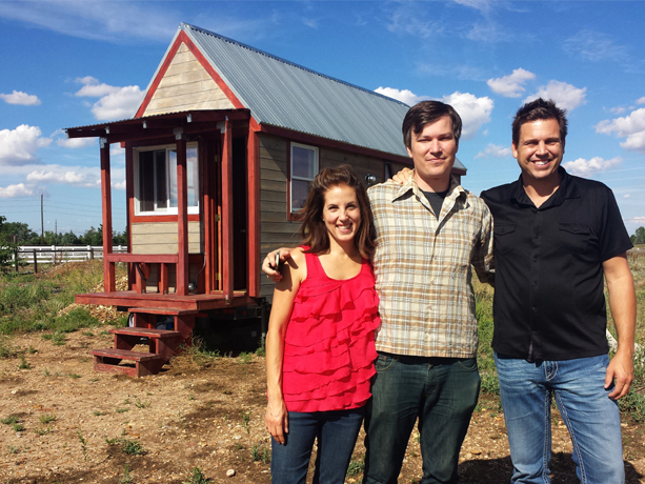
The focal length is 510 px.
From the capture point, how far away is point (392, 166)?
11.0 meters

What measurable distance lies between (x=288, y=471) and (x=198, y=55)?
746 centimetres

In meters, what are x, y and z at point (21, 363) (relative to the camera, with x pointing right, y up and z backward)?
(-4.29, -1.73, -7.28)

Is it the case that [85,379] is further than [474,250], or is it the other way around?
[85,379]

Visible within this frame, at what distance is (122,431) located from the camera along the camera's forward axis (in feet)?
15.4

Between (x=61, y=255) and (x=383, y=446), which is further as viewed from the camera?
(x=61, y=255)

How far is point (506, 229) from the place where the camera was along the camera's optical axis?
8.30ft

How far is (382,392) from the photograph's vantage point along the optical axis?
2.30 metres

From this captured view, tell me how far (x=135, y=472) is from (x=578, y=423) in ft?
10.4

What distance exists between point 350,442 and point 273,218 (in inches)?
231

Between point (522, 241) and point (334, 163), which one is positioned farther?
point (334, 163)

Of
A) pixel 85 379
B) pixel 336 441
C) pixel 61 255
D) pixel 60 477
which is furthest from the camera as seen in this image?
pixel 61 255

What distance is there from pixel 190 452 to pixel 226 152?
4237 millimetres

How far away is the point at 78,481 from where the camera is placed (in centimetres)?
375

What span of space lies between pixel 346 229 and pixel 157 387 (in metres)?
4.61

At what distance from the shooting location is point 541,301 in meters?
2.39

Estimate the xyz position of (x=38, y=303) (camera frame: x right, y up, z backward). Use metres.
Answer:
(-6.59, -1.43, -11.84)

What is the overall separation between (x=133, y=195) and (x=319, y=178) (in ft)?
22.7

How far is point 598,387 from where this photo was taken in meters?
2.29

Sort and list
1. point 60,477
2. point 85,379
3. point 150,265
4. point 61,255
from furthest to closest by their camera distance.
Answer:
point 61,255 → point 150,265 → point 85,379 → point 60,477

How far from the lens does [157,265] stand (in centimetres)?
844

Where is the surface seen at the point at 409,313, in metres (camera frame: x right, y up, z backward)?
(0.40, -0.33, -2.34)

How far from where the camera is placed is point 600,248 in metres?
2.37
